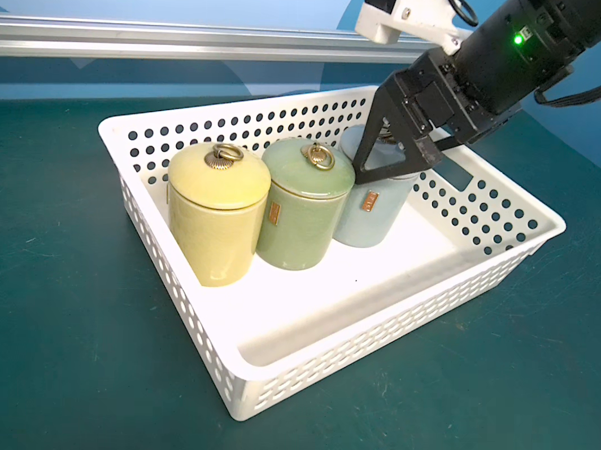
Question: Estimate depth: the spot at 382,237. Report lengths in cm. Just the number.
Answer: 40.1

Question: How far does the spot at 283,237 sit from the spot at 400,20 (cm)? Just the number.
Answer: 17.1

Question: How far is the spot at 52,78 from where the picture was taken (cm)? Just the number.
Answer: 45.0

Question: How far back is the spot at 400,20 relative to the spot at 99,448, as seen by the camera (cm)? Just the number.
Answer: 9.8

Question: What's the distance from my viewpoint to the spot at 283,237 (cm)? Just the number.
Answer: 32.5

